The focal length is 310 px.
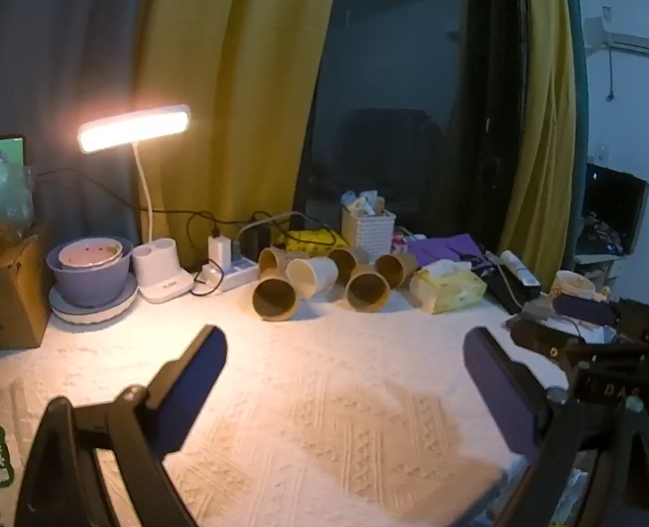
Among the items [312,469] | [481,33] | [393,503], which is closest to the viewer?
[393,503]

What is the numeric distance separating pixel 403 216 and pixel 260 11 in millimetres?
851

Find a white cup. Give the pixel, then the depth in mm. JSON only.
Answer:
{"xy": [311, 275], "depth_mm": 517}

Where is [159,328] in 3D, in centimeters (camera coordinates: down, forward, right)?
(9.9, 40.8, -24.9)

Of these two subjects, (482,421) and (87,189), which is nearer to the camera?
(482,421)

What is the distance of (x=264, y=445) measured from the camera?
0.866 ft

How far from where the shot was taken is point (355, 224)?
2.155 ft

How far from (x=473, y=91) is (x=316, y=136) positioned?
0.775m

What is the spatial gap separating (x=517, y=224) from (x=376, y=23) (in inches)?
35.83

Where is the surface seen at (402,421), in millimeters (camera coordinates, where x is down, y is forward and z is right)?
(178, 305, 85)

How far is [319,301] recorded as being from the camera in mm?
540

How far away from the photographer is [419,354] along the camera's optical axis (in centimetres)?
41.7

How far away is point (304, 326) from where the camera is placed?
469 millimetres

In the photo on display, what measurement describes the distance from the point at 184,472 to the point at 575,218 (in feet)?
4.501

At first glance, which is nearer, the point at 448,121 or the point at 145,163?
the point at 145,163

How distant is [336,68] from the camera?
0.736 meters

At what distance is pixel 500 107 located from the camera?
0.971m

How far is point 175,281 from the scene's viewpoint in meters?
0.516
